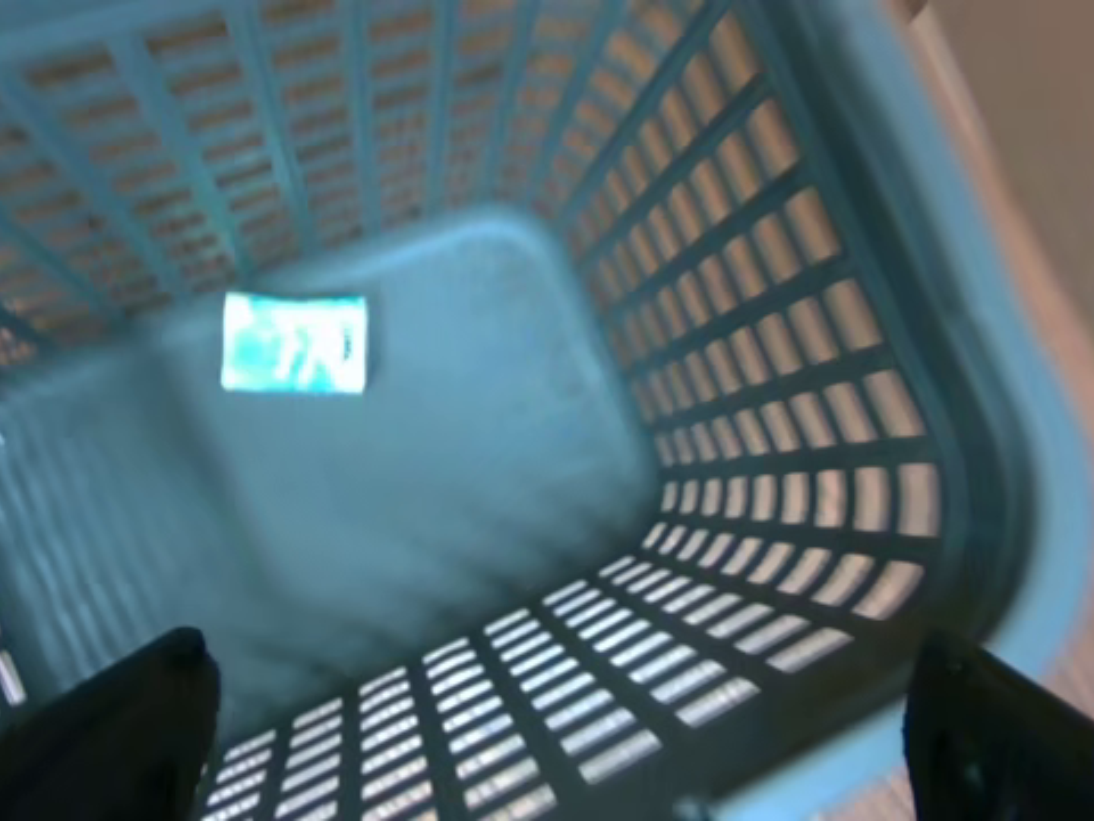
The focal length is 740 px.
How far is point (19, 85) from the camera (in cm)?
21.8
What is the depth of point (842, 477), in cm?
29.3
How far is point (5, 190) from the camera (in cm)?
26.0
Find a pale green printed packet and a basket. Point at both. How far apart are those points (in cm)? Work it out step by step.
Pale green printed packet: at (295, 340), depth ≈ 41.0 cm
Basket: at (564, 573), depth ≈ 43.1 cm
Offset in the image plane ≈ 20.1 cm
Depth offset = 43.1 - 41.0 = 2.1 cm
Straight-line distance = √(offset in the image plane² + depth offset²) = √(20.1² + 2.1²) = 20.2 cm
